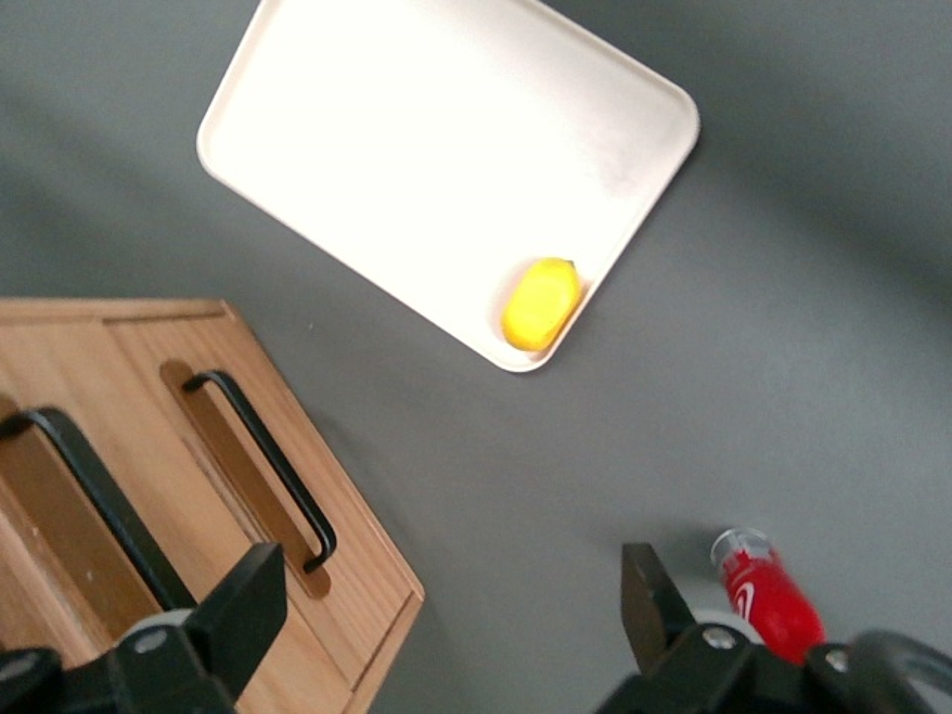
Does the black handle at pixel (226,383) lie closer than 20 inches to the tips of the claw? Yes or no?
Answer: yes
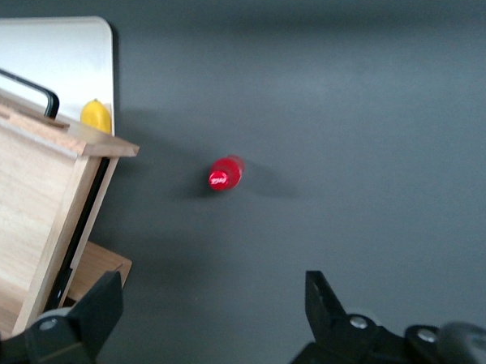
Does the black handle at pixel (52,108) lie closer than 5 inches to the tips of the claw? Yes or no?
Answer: no
